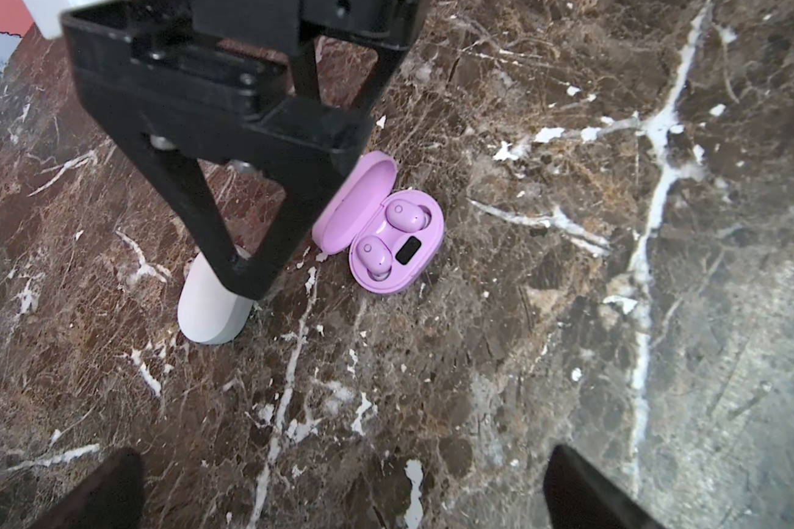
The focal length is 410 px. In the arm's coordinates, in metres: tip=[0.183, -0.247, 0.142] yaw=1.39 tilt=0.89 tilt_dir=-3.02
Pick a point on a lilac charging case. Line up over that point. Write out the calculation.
Lilac charging case: at (353, 219)
Going straight down, the gripper lands at: (426, 433)
Gap right in the image ≈ -0.027 m
Gap up in the image ≈ 0.102 m
Image right, in the arm's axes = (cos(yaw), sin(yaw)) = (cos(1.39), sin(1.39)) = (0.180, 0.984)
Image up, in the arm's axes = (-sin(yaw), cos(yaw)) = (-0.984, 0.180)
Move = gap right · image right + gap up · image up = -0.027 · (0.180, 0.984) + 0.102 · (-0.984, 0.180) = (-0.105, -0.008) m
Target = tip + move = (0.183, -0.247) + (-0.105, -0.008) = (0.078, -0.255) m
Length of the move = √((-0.105)² + (-0.008)²) = 0.105 m
Lined up to begin with (within 0.02 m)? 0.105 ≥ 0.02, so no
